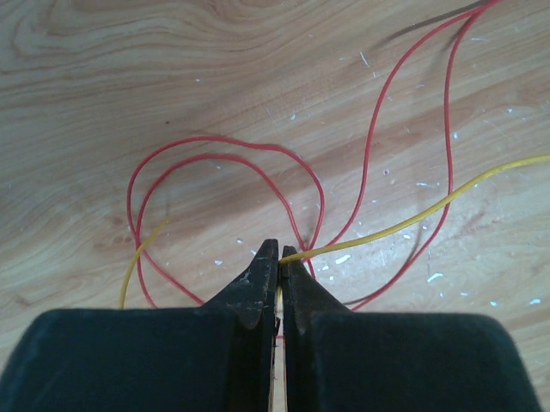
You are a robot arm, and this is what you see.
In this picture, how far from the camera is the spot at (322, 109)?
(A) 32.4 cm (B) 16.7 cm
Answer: B
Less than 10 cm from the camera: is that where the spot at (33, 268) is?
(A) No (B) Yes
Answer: A
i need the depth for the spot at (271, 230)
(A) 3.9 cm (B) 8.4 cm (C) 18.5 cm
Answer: C
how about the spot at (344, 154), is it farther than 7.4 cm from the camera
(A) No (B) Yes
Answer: B
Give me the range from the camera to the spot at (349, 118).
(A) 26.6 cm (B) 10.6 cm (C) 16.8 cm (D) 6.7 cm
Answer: C
